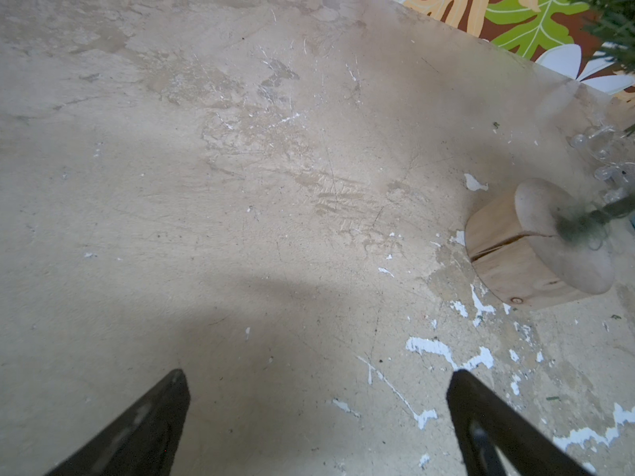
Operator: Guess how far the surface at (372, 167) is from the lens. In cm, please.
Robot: From the lens, the surface at (372, 167) is about 24.2 cm away.
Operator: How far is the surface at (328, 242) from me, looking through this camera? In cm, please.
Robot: From where the picture was taken, the surface at (328, 242) is about 19.6 cm away.
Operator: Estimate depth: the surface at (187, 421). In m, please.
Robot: The surface at (187, 421) is at a depth of 0.131 m.
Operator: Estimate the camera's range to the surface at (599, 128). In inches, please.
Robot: The surface at (599, 128) appears at a camera distance of 17.4 in.
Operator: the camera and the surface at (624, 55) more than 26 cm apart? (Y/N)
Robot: N
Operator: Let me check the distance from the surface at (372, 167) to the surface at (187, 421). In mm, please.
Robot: The 3D distance between the surface at (372, 167) and the surface at (187, 421) comes to 214 mm.
